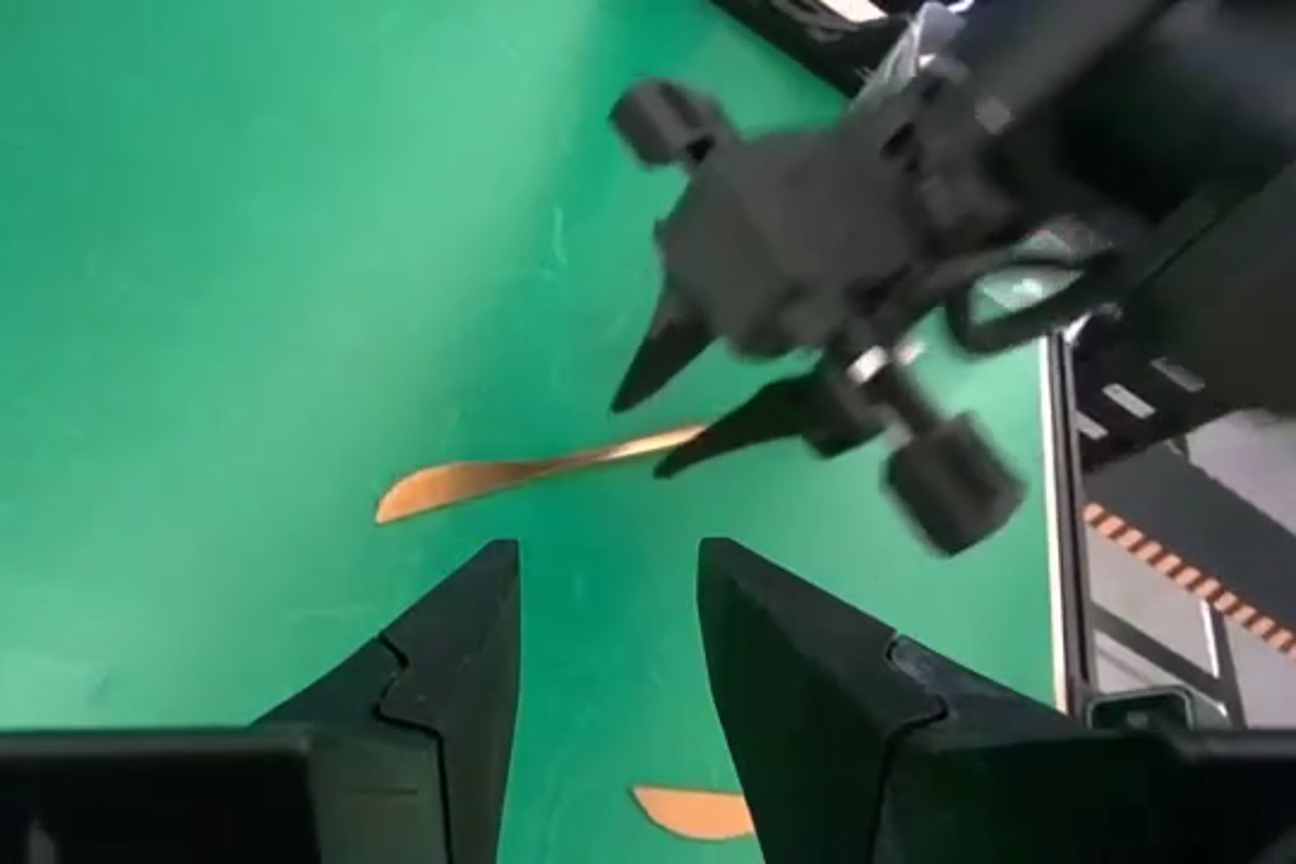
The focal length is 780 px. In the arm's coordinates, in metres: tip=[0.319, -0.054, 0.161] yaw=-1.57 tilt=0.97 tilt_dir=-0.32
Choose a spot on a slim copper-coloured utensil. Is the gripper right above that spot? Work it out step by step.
Slim copper-coloured utensil: at (462, 481)
Going straight down, the gripper lands at: (350, 760)
Gap right in the image: about 0.030 m
Gap up in the image: about 0.103 m
Image right, in the arm's axes = (cos(yaw), sin(yaw)) = (cos(-1.57), sin(-1.57)) = (0.001, -1.000)
Image up, in the arm's axes = (-sin(yaw), cos(yaw)) = (1.000, 0.001)
Move = gap right * image right + gap up * image up = 0.030 * (0.001, -1.000) + 0.103 * (1.000, 0.001) = (0.103, -0.030) m
Target = tip + move = (0.319, -0.054) + (0.103, -0.030) = (0.422, -0.084) m
Length of the move = sqrt(0.103^2 + (-0.030)^2) = 0.107 m
Lined up (within 0.02 m)? 0.107 >= 0.02, so no
